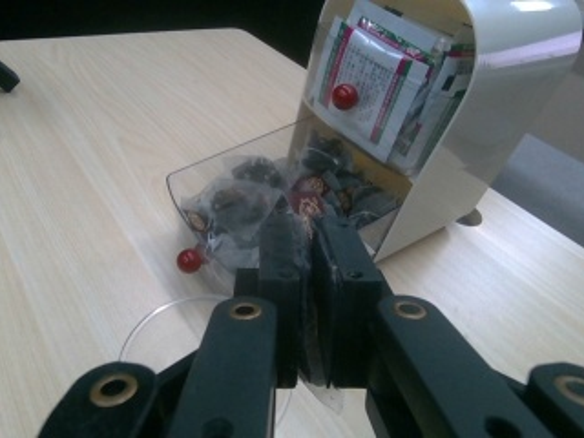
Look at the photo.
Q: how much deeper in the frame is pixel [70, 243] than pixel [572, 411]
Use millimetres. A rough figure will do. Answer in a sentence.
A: Along the optical axis, pixel [70, 243] is offset behind pixel [572, 411] by 245 mm.
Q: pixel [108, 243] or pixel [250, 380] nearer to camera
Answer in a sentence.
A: In the comparison between pixel [108, 243] and pixel [250, 380], the closer to the camera is pixel [250, 380].
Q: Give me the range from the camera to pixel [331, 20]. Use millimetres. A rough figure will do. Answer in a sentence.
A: The camera's distance to pixel [331, 20] comes out to 288 mm.
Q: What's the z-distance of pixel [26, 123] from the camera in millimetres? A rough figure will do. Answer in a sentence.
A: From where the picture was taken, pixel [26, 123] is about 397 mm away.
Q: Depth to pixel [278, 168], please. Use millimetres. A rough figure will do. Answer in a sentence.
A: Pixel [278, 168] is at a depth of 321 mm.
